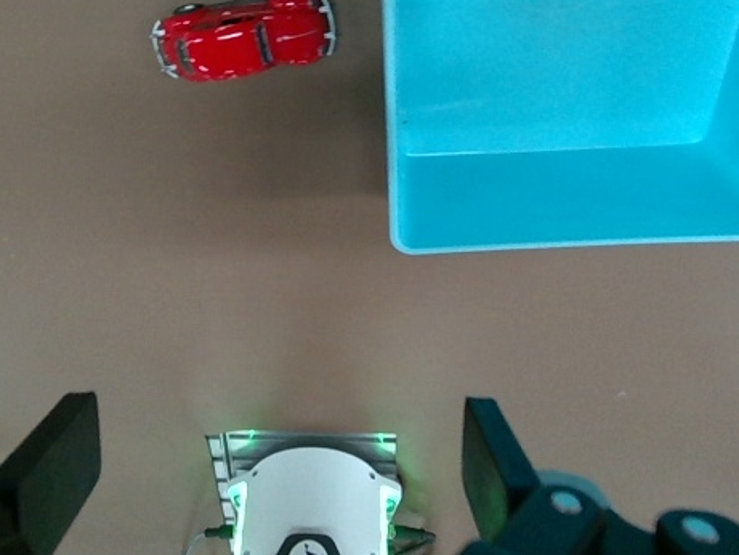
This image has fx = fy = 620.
I'm curious how long the toy located at (236, 39) is.
a. 5.9 centimetres
b. 11.6 centimetres
Answer:
b
Let's figure out how wide the toy located at (236, 39) is.
a. 4.8 centimetres
b. 2.2 centimetres
c. 10.2 centimetres
d. 21.9 centimetres
Answer:
a
What's the z-distance of the toy located at (236, 39) from the camera?
a. 156.4 centimetres
b. 37.8 centimetres
c. 60.7 centimetres
d. 97.5 centimetres
Answer:
b
